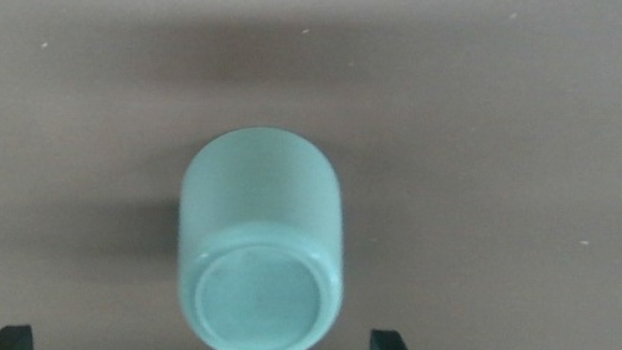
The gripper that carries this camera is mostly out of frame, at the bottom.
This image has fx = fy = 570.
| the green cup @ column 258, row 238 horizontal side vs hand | right |
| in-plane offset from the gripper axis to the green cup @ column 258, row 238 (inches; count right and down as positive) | [1, -1] |
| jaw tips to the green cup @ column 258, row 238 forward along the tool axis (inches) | 1 |
